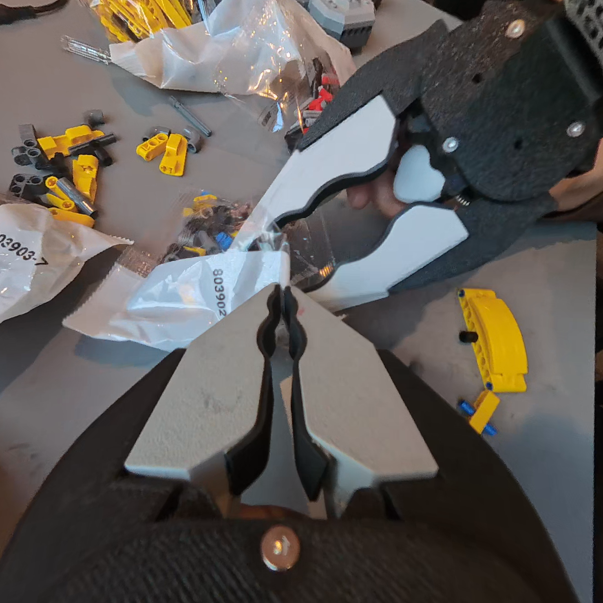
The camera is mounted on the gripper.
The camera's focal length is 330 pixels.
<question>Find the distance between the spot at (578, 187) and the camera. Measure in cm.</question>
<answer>24.2 cm</answer>
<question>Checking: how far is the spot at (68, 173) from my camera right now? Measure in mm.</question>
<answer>198 mm</answer>
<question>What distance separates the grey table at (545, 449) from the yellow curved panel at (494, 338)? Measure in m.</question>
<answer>0.072 m</answer>
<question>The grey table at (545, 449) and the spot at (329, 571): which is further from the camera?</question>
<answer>the grey table at (545, 449)</answer>
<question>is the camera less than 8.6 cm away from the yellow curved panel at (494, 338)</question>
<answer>no</answer>
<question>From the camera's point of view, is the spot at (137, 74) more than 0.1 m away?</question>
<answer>yes</answer>
